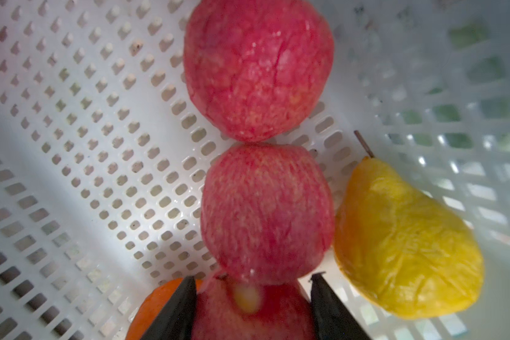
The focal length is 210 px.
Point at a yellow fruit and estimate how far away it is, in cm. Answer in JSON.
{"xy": [410, 257], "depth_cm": 7.5}
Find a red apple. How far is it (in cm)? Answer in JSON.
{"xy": [258, 40], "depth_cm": 6.1}
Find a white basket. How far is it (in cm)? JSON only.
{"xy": [84, 144], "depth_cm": 13.9}
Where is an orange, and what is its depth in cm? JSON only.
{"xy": [158, 298], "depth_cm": 12.9}
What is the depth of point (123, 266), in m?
0.160
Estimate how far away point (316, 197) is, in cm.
7.9
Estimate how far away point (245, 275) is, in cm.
7.5
